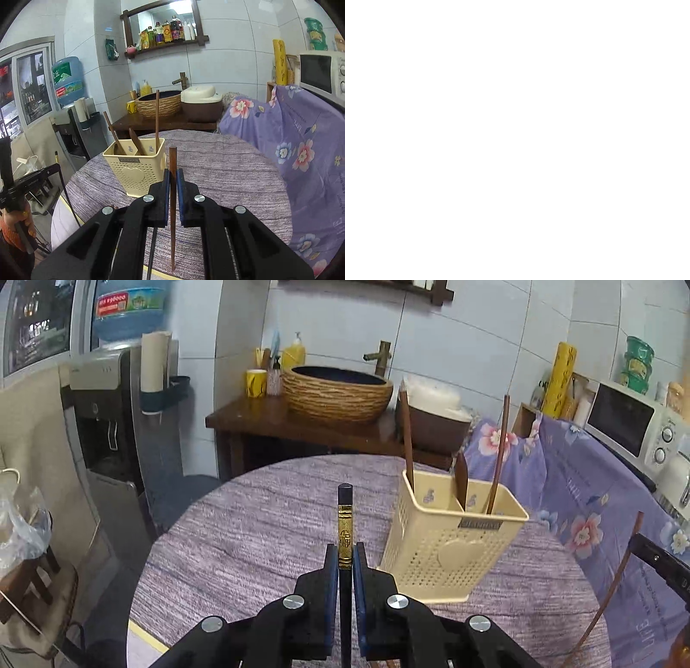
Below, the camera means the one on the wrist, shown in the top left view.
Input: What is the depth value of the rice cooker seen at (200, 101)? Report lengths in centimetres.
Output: It's 65.3 cm away.
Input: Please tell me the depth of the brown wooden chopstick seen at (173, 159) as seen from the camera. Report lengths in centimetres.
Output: Maybe 12.9 cm.
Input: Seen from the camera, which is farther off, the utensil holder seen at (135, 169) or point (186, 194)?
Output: My answer is the utensil holder seen at (135, 169).
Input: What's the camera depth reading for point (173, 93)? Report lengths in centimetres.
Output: It's roughly 105.8 cm from the lens.
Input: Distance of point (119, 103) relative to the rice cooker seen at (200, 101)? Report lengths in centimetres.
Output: About 75.8 cm, straight-line.
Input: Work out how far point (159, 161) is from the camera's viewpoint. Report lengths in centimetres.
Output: It's roughly 27.0 cm from the lens.
